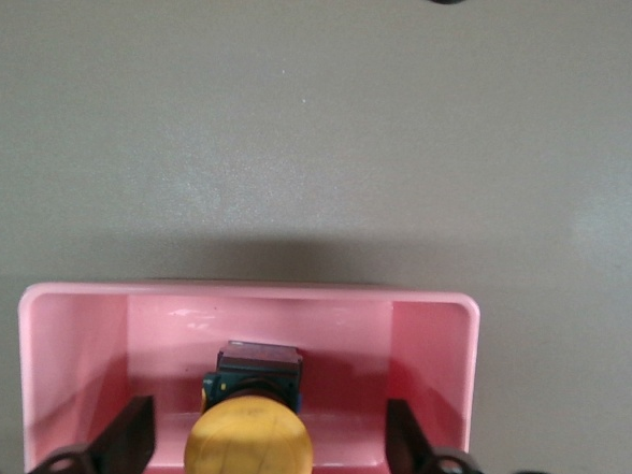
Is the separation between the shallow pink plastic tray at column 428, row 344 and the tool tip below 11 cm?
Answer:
Yes
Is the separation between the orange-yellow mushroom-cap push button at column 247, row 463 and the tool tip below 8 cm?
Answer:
Yes
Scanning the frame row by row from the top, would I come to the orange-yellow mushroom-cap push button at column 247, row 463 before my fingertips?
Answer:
No
